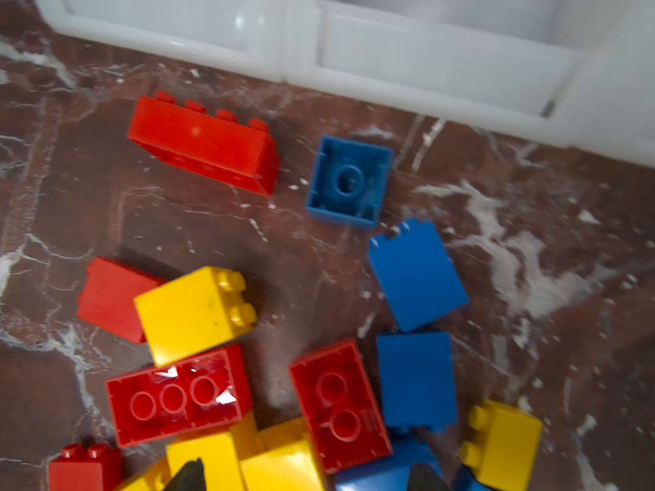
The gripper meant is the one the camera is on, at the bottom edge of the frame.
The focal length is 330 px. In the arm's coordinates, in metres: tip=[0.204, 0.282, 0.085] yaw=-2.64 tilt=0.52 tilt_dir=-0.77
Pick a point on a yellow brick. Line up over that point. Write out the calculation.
Yellow brick: pixel (194, 313)
Where the gripper would land: (319, 408)
Gap right in the picture ≈ -0.054 m
Gap up in the picture ≈ 0.040 m
Picture right, in the arm's axes = (cos(yaw), sin(yaw)) = (cos(-2.64), sin(-2.64)) = (-0.877, -0.481)
Picture up, in the arm's axes = (-sin(yaw), cos(yaw)) = (0.481, -0.877)
Move = gap right * picture right + gap up * picture up = -0.054 * (-0.877, -0.481) + 0.040 * (0.481, -0.877) = (0.067, -0.009) m
Target = tip + move = (0.204, 0.282) + (0.067, -0.009) = (0.271, 0.273) m
Distance to move = sqrt(0.067^2 + (-0.009)^2) = 0.068 m
Lined up already (within 0.02 m)? 0.068 >= 0.02, so no
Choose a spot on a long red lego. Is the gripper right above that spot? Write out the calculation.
Long red lego: pixel (201, 143)
Where the gripper would land: (319, 408)
Gap right in the picture ≈ -0.051 m
Gap up in the picture ≈ 0.111 m
Picture right, in the arm's axes = (cos(yaw), sin(yaw)) = (cos(-2.64), sin(-2.64)) = (-0.877, -0.481)
Picture up, in the arm's axes = (-sin(yaw), cos(yaw)) = (0.481, -0.877)
Move = gap right * picture right + gap up * picture up = -0.051 * (-0.877, -0.481) + 0.111 * (0.481, -0.877) = (0.098, -0.073) m
Target = tip + move = (0.204, 0.282) + (0.098, -0.073) = (0.302, 0.209) m
Distance to move = sqrt(0.098^2 + (-0.073)^2) = 0.122 m
Lined up (within 0.02 m)? 0.122 >= 0.02, so no
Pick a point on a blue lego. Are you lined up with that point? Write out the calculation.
Blue lego: pixel (351, 170)
Where the gripper would land: (319, 408)
Gap right in the picture ≈ 0.015 m
Gap up in the picture ≈ 0.100 m
Picture right, in the arm's axes = (cos(yaw), sin(yaw)) = (cos(-2.64), sin(-2.64)) = (-0.877, -0.481)
Picture up, in the arm's axes = (-sin(yaw), cos(yaw)) = (0.481, -0.877)
Move = gap right * picture right + gap up * picture up = 0.015 * (-0.877, -0.481) + 0.100 * (0.481, -0.877) = (0.035, -0.095) m
Target = tip + move = (0.204, 0.282) + (0.035, -0.095) = (0.239, 0.187) m
Distance to move = sqrt(0.035^2 + (-0.095)^2) = 0.101 m
Lined up (within 0.02 m)? 0.101 >= 0.02, so no
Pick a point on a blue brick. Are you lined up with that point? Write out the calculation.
Blue brick: pixel (410, 262)
Where the gripper would land: (319, 408)
Gap right in the picture ≈ 0.041 m
Gap up in the picture ≈ 0.062 m
Picture right, in the arm's axes = (cos(yaw), sin(yaw)) = (cos(-2.64), sin(-2.64)) = (-0.877, -0.481)
Picture up, in the arm's axes = (-sin(yaw), cos(yaw)) = (0.481, -0.877)
Move = gap right * picture right + gap up * picture up = 0.041 * (-0.877, -0.481) + 0.062 * (0.481, -0.877) = (-0.006, -0.074) m
Target = tip + move = (0.204, 0.282) + (-0.006, -0.074) = (0.198, 0.208) m
Distance to move = sqrt((-0.006)^2 + (-0.074)^2) = 0.074 m
Lined up (within 0.02 m)? 0.074 >= 0.02, so no
